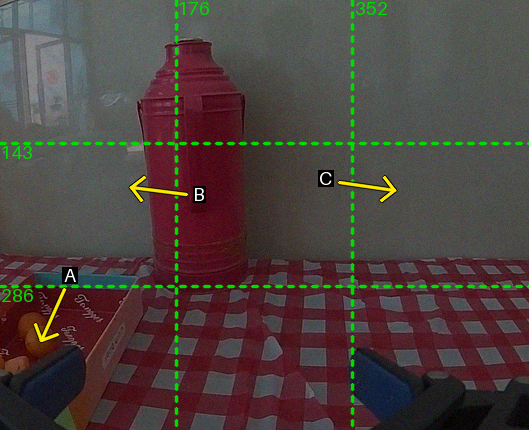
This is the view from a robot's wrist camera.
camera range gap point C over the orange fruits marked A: 28 centimetres
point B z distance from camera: 71 centimetres
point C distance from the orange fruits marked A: 58 centimetres
